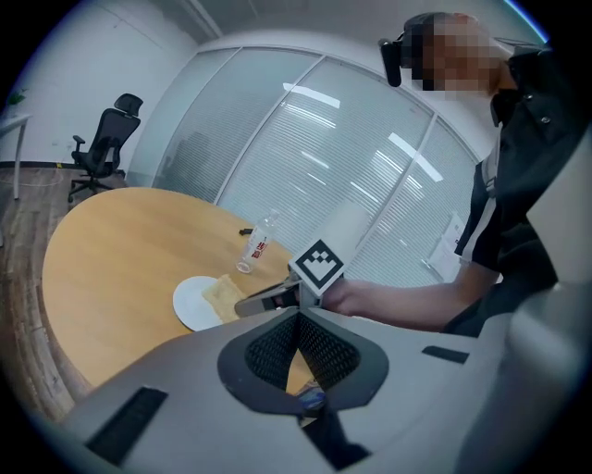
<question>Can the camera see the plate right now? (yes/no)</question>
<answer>yes</answer>
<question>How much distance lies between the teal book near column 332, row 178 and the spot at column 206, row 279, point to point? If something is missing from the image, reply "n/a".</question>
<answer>n/a</answer>
